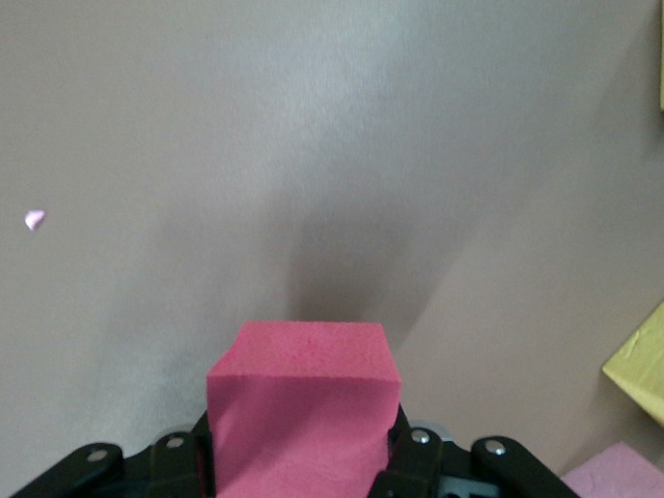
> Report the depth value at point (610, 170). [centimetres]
22.3 cm.
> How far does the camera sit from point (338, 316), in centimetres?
22.3 cm.
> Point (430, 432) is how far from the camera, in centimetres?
11.4 cm.
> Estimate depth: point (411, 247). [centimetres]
22.0 cm.
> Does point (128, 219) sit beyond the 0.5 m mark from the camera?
No.
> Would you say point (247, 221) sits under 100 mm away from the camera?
No.
